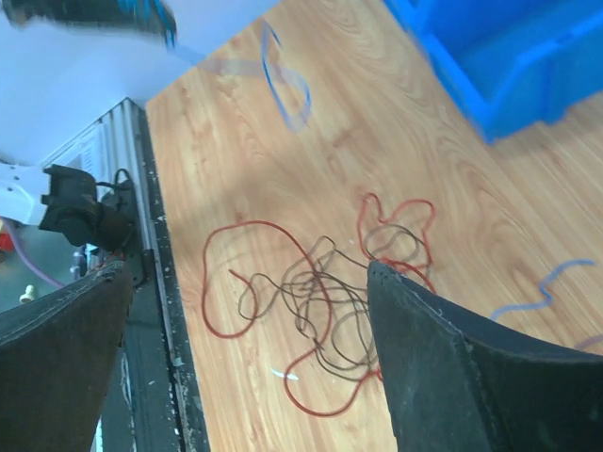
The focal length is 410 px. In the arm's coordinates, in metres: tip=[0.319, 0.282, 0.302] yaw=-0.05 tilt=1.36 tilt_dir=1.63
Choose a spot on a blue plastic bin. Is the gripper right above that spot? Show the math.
Blue plastic bin: at (601, 33)
Going straight down, the gripper lands at: (397, 364)
Gap right in the image ~ 0.203 m
Gap up in the image ~ 0.214 m
Image right, in the arm's axes = (cos(yaw), sin(yaw)) = (cos(-0.05), sin(-0.05)) = (0.999, -0.050)
Image up, in the arm's axes = (-sin(yaw), cos(yaw)) = (0.050, 0.999)
Move = gap right * image right + gap up * image up = 0.203 * (0.999, -0.050) + 0.214 * (0.050, 0.999) = (0.213, 0.204) m
Target = tip + move = (0.319, 0.282) + (0.213, 0.204) = (0.532, 0.486) m
Distance to move = sqrt(0.213**2 + 0.204**2) = 0.295 m
Lined up (within 0.02 m)? 0.295 >= 0.02, so no
